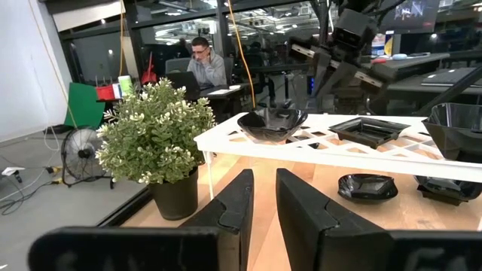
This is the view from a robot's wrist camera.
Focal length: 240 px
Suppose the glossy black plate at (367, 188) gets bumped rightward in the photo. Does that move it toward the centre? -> no
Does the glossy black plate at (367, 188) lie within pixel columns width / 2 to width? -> yes
